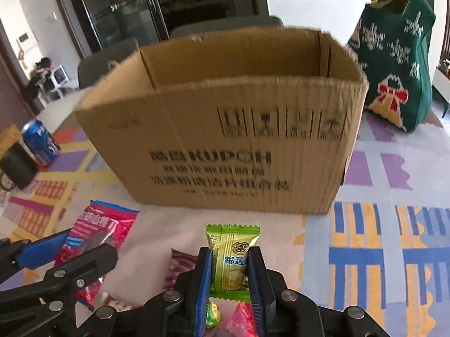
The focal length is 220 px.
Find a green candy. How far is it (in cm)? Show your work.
Pixel: (230, 261)
Edges: (229, 299), (232, 224)
Apparent size = √((232 − 229)² + (299 − 224)²) = 75 px
True size ≈ 4.2 cm
Distance from the camera = focal length × true size ÷ apparent size = 220 × 4.2 ÷ 75 = 12.3 cm
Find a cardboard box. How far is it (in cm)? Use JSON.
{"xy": [226, 146], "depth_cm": 16.1}
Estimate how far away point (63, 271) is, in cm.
8.6
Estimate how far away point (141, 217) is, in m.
0.259
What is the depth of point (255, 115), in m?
0.133
